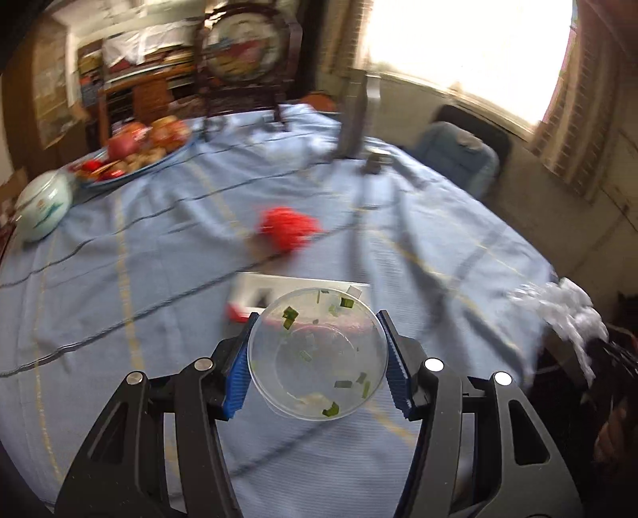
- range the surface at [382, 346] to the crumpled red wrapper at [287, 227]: 184 mm.
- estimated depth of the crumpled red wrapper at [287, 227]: 256 mm.
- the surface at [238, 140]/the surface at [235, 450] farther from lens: The surface at [238, 140].
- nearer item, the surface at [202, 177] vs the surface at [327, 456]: The surface at [327, 456].
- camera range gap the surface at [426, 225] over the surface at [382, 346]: 248 mm.
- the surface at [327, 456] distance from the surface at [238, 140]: 581 mm.
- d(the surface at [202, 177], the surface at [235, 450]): 392 mm.
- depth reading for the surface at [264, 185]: 367 mm.
